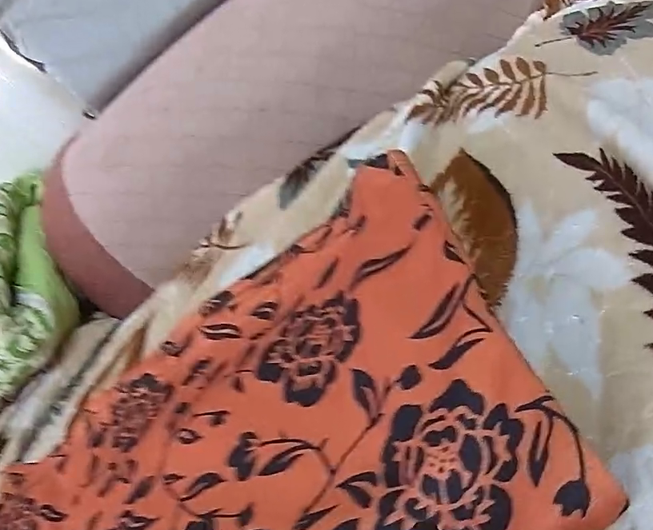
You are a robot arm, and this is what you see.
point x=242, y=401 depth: 27.4 cm.
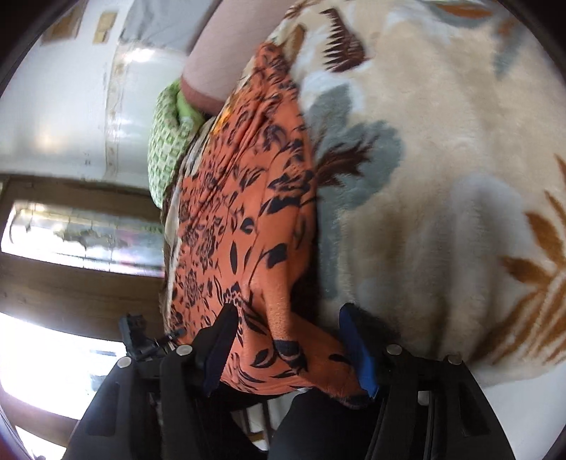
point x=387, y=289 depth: 9.4 cm.
